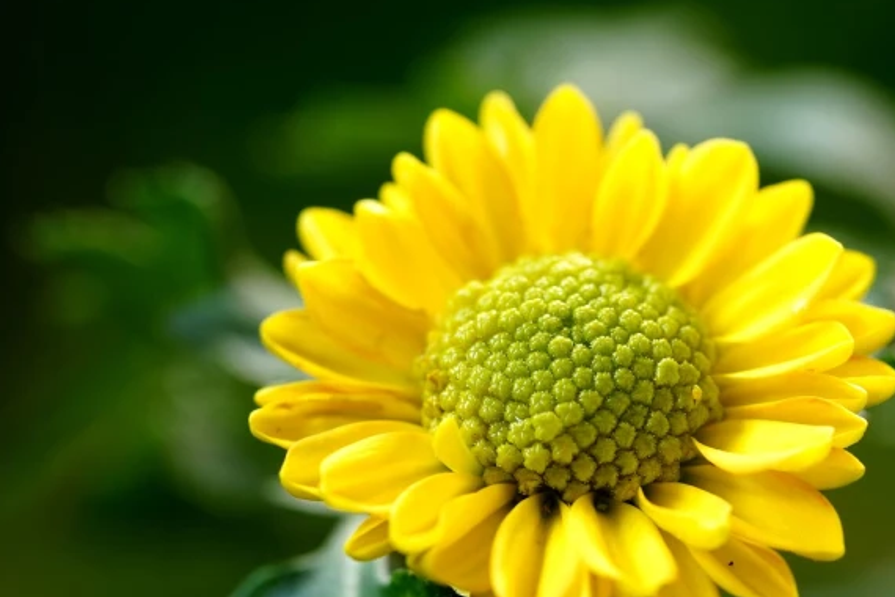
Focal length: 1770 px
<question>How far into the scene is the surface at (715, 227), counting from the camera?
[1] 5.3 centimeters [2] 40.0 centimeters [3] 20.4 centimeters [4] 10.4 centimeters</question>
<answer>4</answer>
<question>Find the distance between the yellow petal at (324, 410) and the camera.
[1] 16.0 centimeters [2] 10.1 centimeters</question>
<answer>2</answer>
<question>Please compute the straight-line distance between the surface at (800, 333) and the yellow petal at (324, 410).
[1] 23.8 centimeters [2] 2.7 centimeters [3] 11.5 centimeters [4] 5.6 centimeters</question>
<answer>2</answer>
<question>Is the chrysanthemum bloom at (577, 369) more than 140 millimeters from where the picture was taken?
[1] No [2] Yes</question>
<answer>1</answer>
